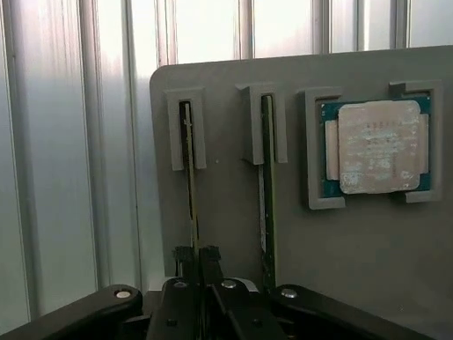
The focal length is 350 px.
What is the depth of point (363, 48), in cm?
17.7
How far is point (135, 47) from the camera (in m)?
0.180
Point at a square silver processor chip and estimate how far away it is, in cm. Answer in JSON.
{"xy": [375, 147], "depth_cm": 16.0}
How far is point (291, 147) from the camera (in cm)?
17.1
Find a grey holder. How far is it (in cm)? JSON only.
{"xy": [231, 203], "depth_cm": 17.6}
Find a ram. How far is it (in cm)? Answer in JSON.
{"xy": [190, 167], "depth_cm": 15.5}
